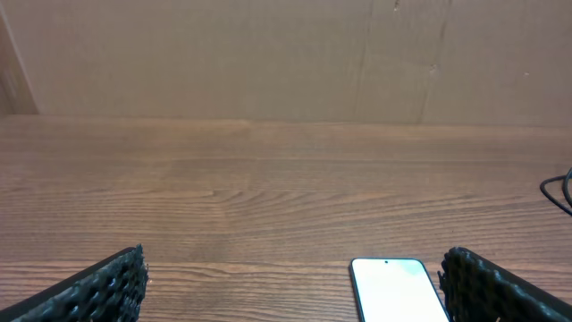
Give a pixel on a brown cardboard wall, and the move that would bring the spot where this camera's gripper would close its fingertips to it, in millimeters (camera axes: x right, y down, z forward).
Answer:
(267, 54), offset (-36, -240, 464)

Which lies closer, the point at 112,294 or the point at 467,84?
the point at 112,294

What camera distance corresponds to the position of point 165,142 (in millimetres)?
520

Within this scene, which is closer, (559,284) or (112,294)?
(112,294)

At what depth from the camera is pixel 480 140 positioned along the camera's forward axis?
0.56 metres

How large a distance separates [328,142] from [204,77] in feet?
0.91

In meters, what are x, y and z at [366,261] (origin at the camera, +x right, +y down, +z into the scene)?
(0.083, 0.104, 0.300)

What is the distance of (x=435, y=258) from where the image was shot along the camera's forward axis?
31.2 cm

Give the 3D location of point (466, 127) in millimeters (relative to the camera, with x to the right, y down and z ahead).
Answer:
(385, -73, 619)

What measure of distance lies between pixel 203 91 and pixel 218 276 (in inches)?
16.22

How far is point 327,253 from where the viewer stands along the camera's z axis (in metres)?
0.31

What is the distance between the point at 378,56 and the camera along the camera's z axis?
0.57 metres

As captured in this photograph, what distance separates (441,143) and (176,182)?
477 mm

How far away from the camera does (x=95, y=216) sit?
0.35 meters

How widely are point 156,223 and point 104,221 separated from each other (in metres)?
0.06

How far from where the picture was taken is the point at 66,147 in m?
0.49

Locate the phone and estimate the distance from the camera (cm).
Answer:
(399, 288), 27.3 cm

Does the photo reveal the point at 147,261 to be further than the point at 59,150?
No

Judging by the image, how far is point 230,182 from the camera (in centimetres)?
42.2
